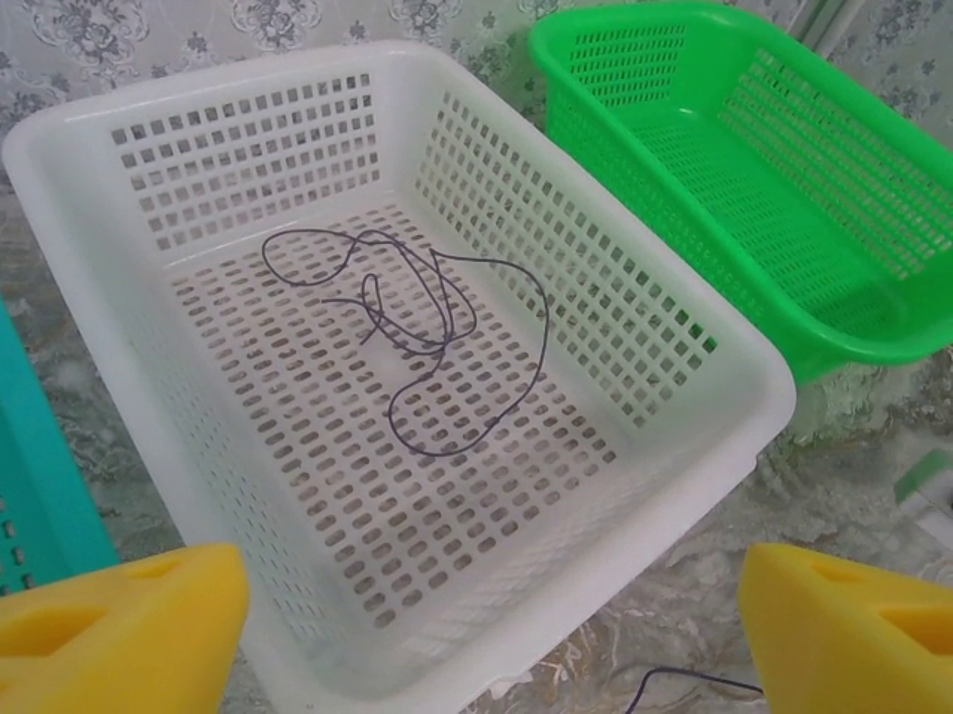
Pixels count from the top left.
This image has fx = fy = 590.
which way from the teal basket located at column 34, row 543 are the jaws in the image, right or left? right
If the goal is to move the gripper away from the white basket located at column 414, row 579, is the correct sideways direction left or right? right
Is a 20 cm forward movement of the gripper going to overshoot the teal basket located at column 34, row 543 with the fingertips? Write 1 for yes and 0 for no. 1
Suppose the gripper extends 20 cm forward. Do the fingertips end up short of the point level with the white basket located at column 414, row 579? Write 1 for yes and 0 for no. 0
